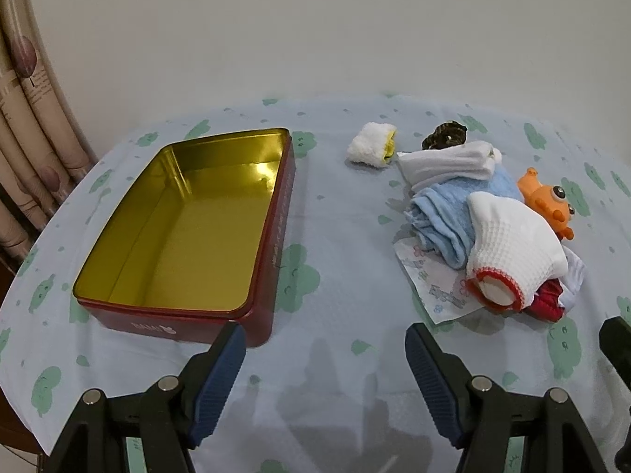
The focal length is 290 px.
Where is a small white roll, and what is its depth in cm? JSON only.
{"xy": [372, 150], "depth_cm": 30.0}
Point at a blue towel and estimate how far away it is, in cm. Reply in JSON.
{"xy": [446, 215], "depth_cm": 20.0}
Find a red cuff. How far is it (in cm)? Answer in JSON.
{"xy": [549, 302], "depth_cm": 16.0}
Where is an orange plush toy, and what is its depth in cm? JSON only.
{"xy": [548, 201], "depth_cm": 20.0}
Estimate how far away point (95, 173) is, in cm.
41.0
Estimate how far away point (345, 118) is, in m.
0.40
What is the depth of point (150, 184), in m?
0.29
